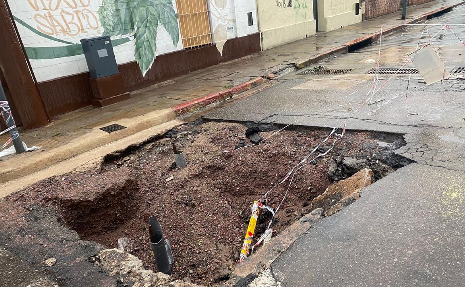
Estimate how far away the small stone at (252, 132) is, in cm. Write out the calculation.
Opposite edges: (245, 133), (259, 127)
True span ≈ 24.5 cm
Span in pixels = sqrt((259 - 245)^2 + (133 - 127)^2) = 15 px
Focal length ≈ 330 px
Depth = focal length * true span / span in pixels = 330 * 24.5 / 15 = 539.0 cm
